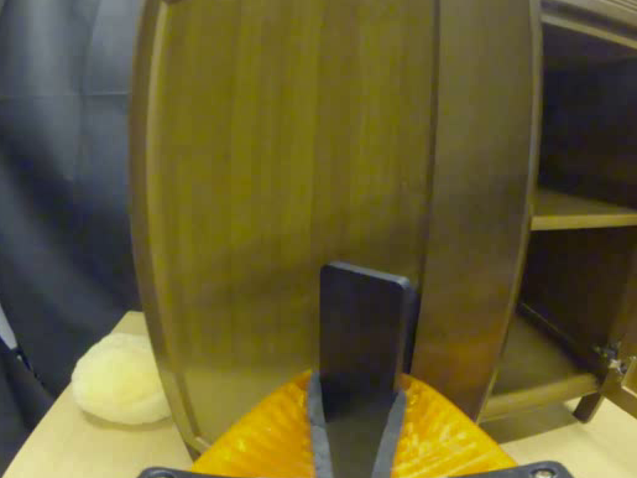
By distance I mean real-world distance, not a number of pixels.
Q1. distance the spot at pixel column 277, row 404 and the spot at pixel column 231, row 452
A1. Somewhere around 27 mm.

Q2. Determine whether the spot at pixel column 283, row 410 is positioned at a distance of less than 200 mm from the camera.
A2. Yes.

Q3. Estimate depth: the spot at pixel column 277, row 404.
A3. The camera is 107 mm from the spot at pixel column 277, row 404.

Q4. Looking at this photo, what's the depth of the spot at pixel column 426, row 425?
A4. It's roughly 90 mm from the lens.

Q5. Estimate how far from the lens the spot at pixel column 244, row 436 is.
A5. Depth: 89 mm.

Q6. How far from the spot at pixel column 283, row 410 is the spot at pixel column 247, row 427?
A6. It's about 13 mm.

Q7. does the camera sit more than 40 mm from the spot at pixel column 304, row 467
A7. Yes.

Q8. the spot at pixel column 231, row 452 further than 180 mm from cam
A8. No.

